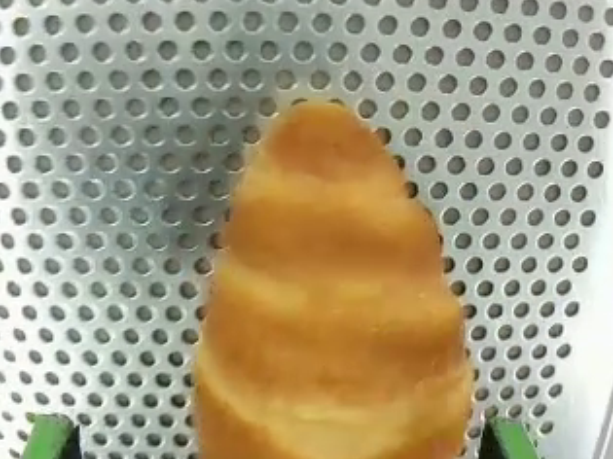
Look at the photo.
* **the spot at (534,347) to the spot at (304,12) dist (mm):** 114
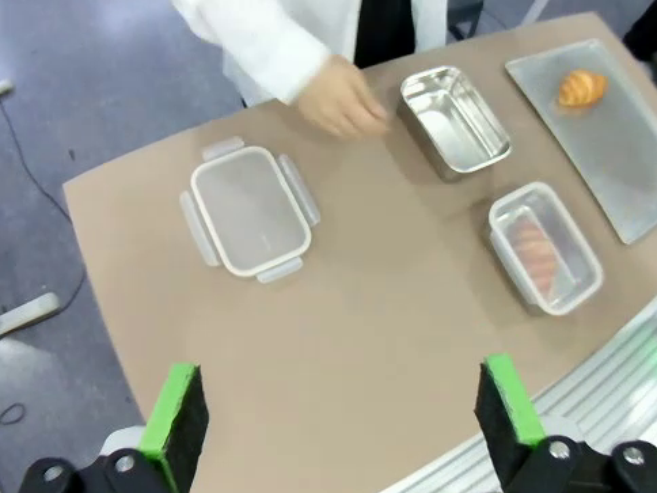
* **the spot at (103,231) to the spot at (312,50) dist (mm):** 388
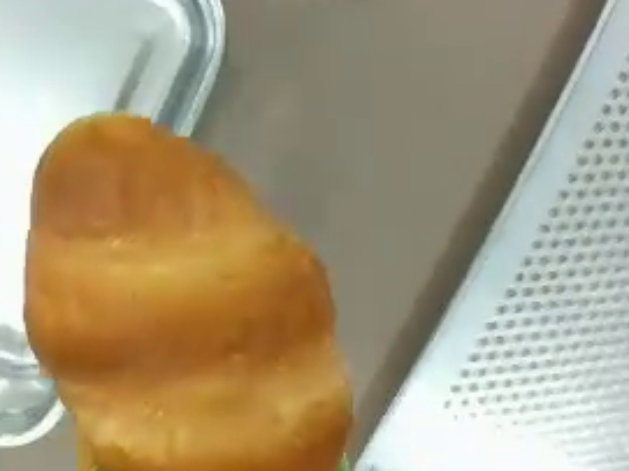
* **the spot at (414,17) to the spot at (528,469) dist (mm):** 214
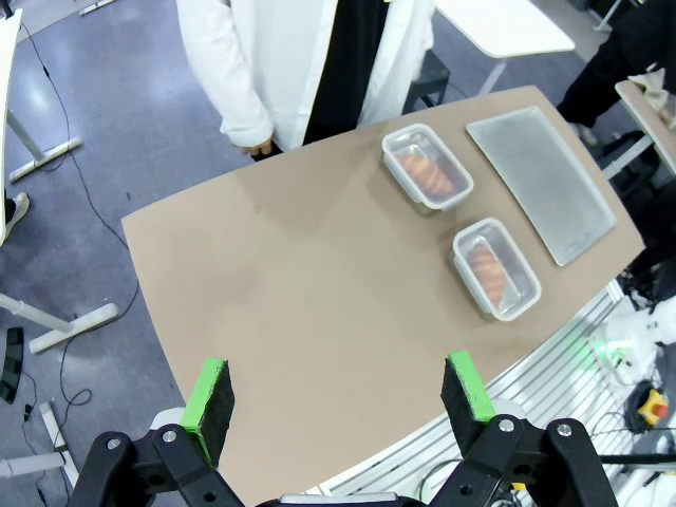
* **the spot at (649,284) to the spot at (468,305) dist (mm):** 1582
